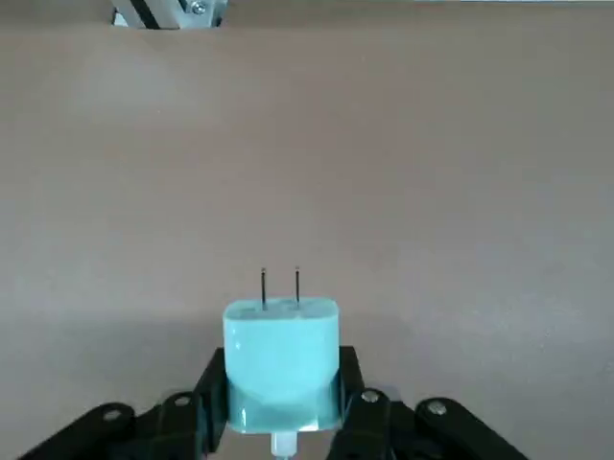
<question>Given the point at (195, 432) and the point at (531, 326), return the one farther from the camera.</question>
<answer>That would be the point at (531, 326).</answer>
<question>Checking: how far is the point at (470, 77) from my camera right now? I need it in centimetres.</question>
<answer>Roughly 24.5 cm from the viewpoint.</answer>
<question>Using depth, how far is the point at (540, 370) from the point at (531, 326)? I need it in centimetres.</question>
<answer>Somewhere around 2.3 cm.</answer>
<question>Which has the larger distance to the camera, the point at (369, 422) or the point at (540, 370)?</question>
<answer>The point at (540, 370) is more distant.</answer>
